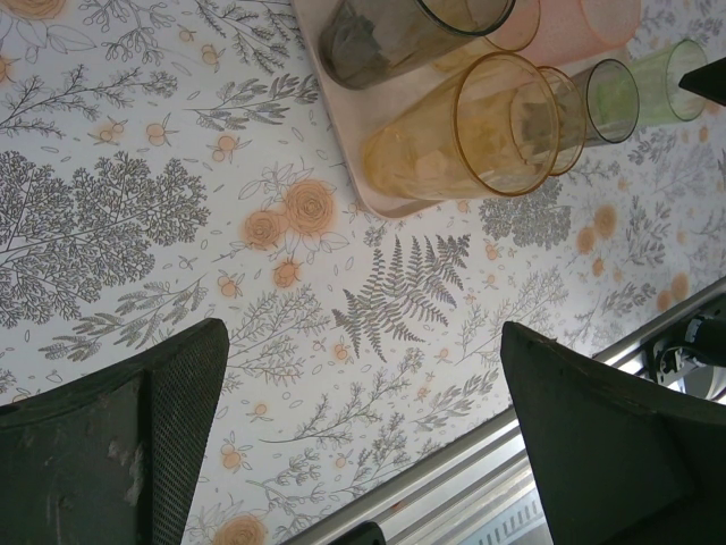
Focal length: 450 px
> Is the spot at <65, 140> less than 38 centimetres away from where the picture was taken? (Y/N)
Y
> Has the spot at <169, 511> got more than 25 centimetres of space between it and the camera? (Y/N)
N
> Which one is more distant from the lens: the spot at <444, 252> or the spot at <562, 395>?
It's the spot at <444, 252>.
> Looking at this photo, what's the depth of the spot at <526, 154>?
Depth: 29.3 centimetres.
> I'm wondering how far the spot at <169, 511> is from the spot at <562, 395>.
Close to 9.7 centimetres.
